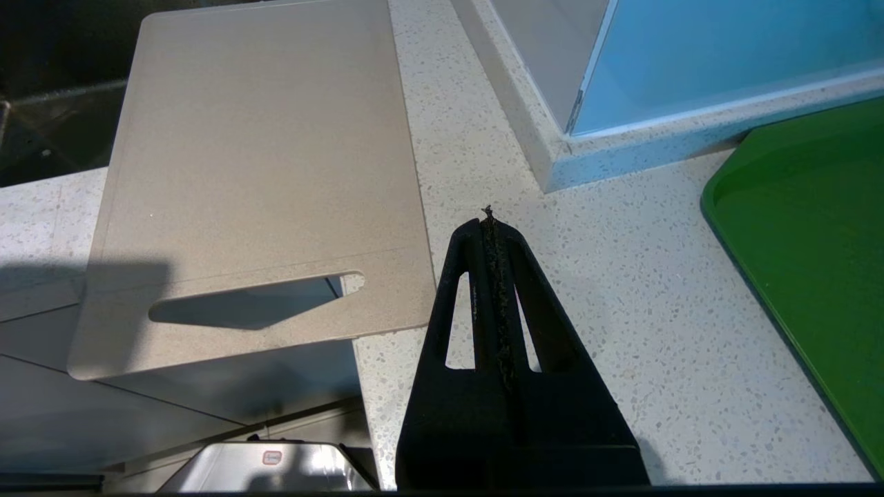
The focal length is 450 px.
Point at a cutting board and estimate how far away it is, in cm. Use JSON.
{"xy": [262, 194], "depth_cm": 34.9}
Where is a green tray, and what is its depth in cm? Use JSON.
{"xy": [793, 194], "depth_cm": 37.2}
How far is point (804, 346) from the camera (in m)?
0.290
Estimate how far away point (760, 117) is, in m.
0.360
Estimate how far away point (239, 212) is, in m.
0.340
